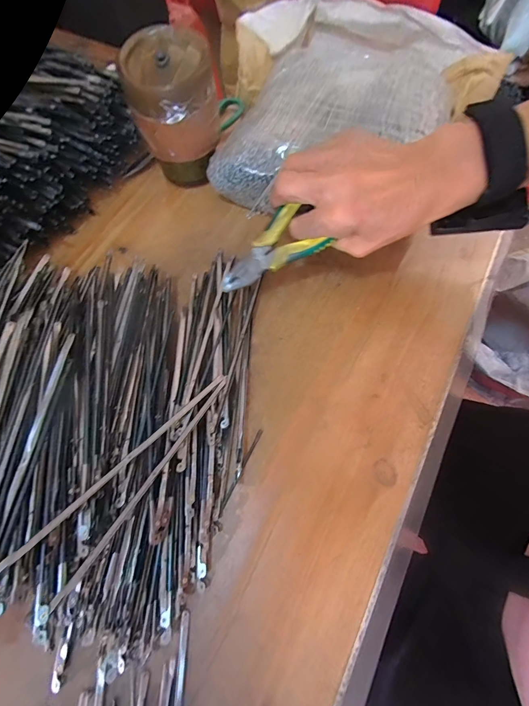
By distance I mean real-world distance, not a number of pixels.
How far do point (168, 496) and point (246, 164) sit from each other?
0.298m

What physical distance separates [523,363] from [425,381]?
1.171 feet

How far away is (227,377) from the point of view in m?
0.262

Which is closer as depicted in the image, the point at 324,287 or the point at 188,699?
the point at 188,699

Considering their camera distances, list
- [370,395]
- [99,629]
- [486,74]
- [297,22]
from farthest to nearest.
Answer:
[297,22] > [486,74] > [370,395] > [99,629]

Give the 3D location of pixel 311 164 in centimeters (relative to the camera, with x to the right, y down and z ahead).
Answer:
(3.7, -14.5, 23.7)

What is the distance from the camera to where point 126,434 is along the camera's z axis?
0.232 m

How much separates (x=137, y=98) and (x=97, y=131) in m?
0.089

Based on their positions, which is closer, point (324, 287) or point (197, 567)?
point (197, 567)

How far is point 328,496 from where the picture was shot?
0.792ft

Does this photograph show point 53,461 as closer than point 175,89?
Yes

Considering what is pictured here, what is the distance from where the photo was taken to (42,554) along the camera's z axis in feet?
0.595

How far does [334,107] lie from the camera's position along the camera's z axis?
31.2 centimetres

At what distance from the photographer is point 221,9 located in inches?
46.77

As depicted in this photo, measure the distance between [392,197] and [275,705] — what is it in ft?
1.158

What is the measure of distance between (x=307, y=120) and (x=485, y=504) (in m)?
0.461

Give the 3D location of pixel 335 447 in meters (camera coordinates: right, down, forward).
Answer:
(0.060, 0.079, 0.254)

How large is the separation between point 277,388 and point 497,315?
0.694 metres

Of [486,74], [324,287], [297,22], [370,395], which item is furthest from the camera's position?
[297,22]

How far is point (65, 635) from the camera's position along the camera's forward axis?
0.207 m

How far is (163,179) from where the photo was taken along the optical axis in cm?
36.8

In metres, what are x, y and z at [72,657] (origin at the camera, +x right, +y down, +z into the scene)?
(-0.130, 0.207, 0.206)

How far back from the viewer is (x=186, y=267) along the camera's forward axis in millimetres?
326
